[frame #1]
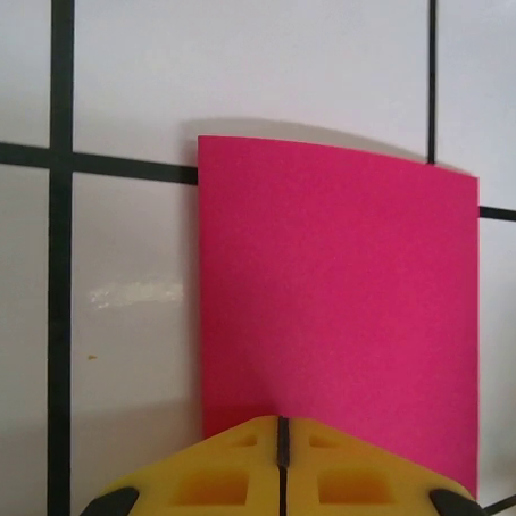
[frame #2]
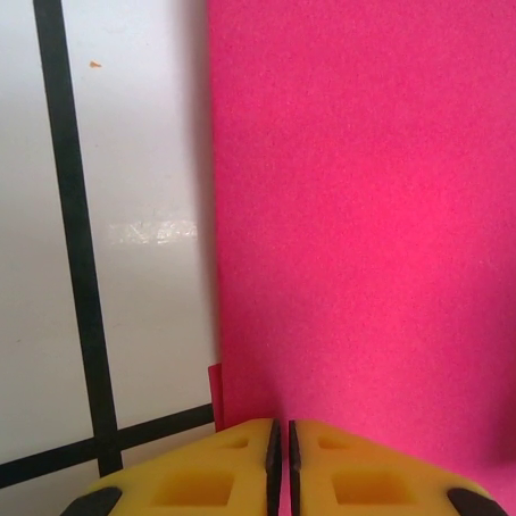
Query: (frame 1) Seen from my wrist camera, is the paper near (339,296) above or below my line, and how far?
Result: 0.7 in up
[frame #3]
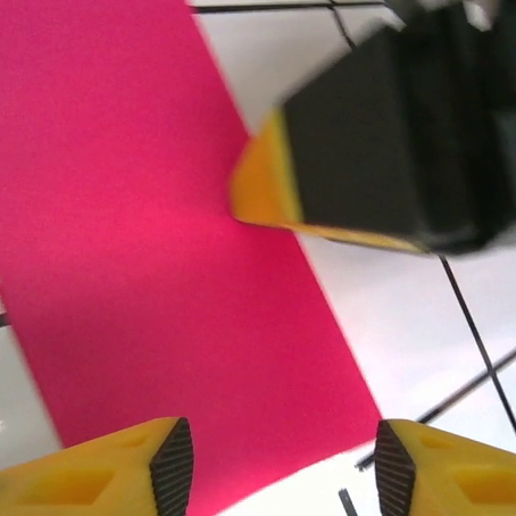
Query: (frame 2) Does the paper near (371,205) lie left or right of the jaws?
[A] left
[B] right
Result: B
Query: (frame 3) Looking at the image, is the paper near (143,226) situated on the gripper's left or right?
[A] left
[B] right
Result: A
